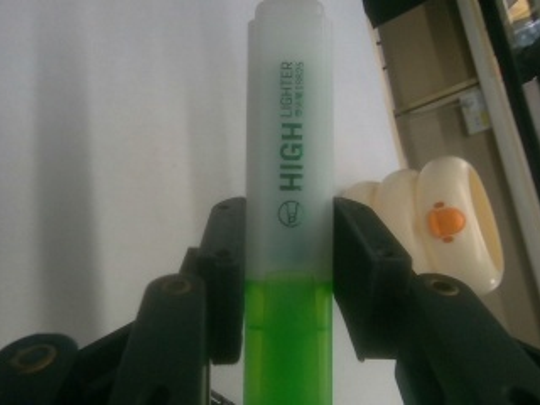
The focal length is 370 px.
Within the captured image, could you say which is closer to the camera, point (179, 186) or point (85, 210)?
point (85, 210)

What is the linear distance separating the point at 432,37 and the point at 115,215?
1837 millimetres

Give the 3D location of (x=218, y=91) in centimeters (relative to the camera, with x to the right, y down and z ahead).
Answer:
(-3.2, -6.8, 22.3)

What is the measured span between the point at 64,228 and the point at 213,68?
136 mm

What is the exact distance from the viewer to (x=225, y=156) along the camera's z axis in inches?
8.47

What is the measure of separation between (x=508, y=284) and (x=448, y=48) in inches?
39.72

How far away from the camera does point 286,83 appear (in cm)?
8.5

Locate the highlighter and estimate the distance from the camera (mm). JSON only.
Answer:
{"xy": [289, 152], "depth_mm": 83}

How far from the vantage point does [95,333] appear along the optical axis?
0.439 ft

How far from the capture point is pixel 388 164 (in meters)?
0.440

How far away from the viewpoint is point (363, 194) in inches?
11.32

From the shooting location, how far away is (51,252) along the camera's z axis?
129mm

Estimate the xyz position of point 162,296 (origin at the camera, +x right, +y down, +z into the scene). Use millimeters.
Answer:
(-19, 16, 64)

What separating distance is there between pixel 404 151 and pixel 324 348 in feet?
5.911

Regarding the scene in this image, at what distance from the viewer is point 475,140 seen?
60.57 inches

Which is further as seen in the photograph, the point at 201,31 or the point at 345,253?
the point at 201,31

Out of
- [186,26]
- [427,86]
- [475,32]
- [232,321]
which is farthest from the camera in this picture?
[427,86]

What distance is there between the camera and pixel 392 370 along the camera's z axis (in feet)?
1.045
